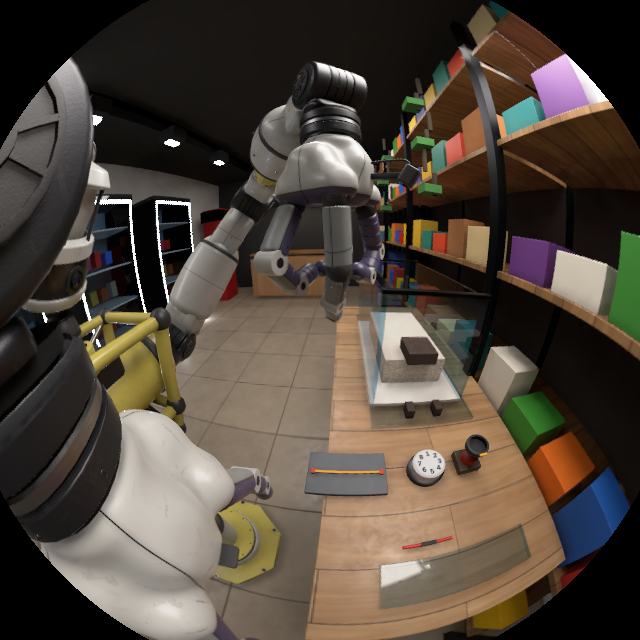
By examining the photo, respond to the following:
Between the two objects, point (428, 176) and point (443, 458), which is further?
point (428, 176)

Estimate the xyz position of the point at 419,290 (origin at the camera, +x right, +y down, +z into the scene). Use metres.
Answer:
(0.283, -0.084, 0.574)

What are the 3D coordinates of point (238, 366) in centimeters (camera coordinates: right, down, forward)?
(-98.6, 56.3, 248.1)

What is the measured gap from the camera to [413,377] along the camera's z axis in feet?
2.699

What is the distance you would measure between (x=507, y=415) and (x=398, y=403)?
0.462 metres

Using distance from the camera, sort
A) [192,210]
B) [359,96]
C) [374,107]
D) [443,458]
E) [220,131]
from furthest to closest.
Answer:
[192,210] > [220,131] > [374,107] > [443,458] > [359,96]

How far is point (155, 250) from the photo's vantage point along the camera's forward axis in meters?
2.492

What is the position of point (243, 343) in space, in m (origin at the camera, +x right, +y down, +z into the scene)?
(-1.107, 0.340, 3.022)

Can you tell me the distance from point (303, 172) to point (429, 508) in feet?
2.385

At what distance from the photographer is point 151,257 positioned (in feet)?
8.328

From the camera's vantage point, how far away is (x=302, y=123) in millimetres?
201

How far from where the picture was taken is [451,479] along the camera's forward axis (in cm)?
42.8

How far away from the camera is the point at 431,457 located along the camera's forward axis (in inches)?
18.67

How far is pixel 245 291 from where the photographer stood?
18.955 feet

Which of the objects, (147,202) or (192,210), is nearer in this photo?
(147,202)

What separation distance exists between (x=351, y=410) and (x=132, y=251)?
3.065 meters

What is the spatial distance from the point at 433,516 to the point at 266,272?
65.6 centimetres

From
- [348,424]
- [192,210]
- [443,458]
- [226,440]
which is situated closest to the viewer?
[443,458]

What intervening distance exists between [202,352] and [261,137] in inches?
119.54

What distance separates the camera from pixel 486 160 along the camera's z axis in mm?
624

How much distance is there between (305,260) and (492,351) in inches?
168.19

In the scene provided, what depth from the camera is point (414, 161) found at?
6.602 ft

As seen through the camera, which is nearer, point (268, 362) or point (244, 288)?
point (268, 362)
